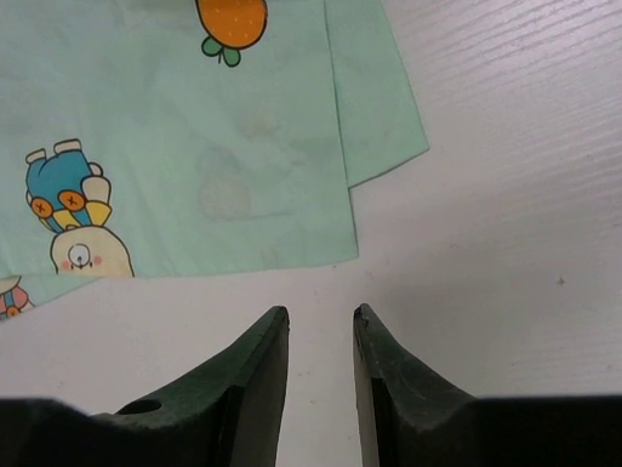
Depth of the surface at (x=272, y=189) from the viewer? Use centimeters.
24.5 centimeters

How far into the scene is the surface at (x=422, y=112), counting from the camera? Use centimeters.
20.5 centimeters

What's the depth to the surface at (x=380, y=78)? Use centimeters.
21.0 centimeters

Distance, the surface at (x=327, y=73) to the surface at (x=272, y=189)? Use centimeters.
6.3 centimeters

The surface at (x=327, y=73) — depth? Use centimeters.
21.9 centimeters

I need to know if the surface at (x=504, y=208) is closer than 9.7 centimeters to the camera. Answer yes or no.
no

